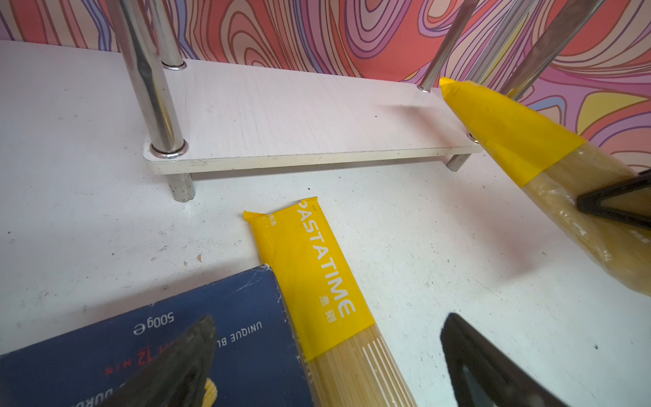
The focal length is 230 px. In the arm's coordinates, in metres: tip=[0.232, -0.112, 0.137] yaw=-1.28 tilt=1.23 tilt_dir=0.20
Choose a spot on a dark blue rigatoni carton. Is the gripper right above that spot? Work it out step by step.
Dark blue rigatoni carton: at (73, 369)
Going straight down, the gripper lands at: (300, 360)
Offset right in the picture ≈ -0.110 m
Offset up in the picture ≈ -0.007 m
Picture right, in the arm's axes = (cos(yaw), sin(yaw)) = (cos(-1.28), sin(-1.28)) = (0.287, -0.958)
Picture up, in the arm's axes = (-sin(yaw), cos(yaw)) = (0.958, 0.287)
Move = offset right × picture right + offset up × picture up = -0.110 × (0.287, -0.958) + (-0.007) × (0.958, 0.287) = (-0.038, 0.103) m
Goal = tip + move = (0.232, -0.112) + (-0.038, 0.103) = (0.194, -0.009) m
Distance to move = √((-0.038)² + 0.103²) = 0.110 m
Lined up (within 0.02 m)? 0.110 ≥ 0.02, so no
